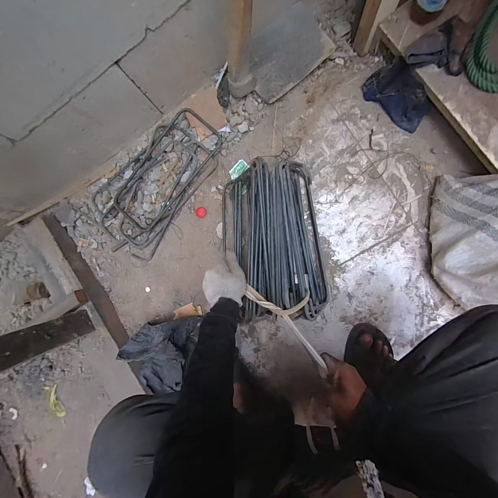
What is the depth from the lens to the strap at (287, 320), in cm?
47.2
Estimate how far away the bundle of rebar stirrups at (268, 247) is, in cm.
56.9
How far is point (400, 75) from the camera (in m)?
0.477
